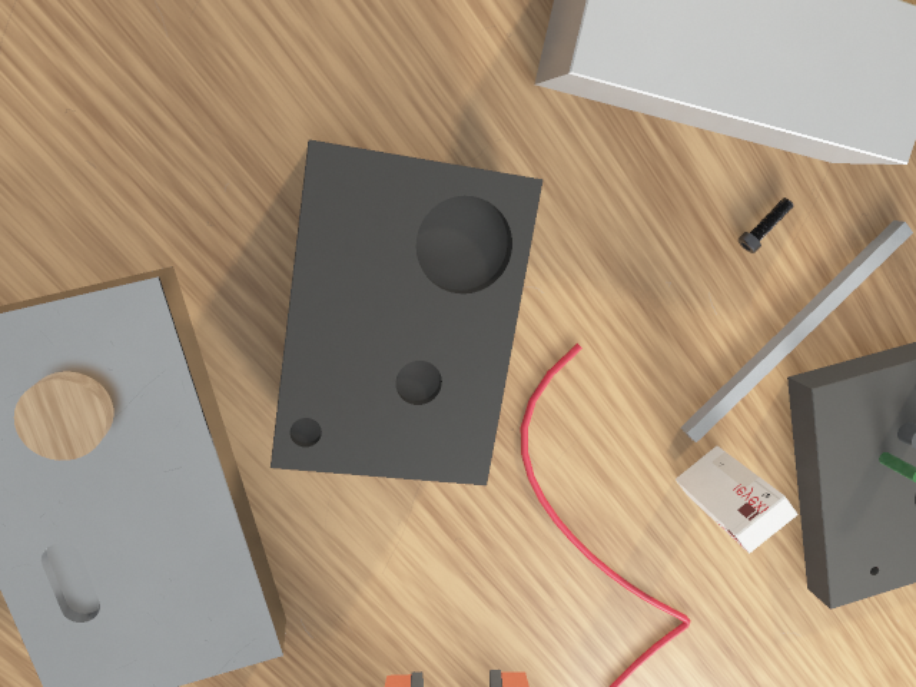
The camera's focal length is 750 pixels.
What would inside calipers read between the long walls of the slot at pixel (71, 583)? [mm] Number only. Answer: 19
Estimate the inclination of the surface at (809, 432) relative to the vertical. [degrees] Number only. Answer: 2
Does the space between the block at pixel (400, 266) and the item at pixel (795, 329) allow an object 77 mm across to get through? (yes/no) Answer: yes
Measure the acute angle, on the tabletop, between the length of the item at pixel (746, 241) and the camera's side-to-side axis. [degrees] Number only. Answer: 46
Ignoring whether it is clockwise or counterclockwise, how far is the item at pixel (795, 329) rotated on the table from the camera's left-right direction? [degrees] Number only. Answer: 44
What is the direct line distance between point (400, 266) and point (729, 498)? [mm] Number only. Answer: 232
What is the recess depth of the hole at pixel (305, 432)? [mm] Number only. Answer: 5
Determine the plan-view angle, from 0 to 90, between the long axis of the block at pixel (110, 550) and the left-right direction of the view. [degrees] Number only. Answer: 78
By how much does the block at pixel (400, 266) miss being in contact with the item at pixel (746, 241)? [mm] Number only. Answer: 140
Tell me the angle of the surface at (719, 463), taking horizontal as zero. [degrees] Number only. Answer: 90
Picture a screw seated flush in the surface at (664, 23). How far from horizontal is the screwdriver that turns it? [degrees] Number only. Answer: 90
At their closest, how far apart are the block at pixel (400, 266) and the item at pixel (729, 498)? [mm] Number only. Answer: 140
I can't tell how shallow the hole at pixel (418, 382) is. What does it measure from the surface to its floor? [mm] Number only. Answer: 6
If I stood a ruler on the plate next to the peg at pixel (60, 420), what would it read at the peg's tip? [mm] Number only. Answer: 13
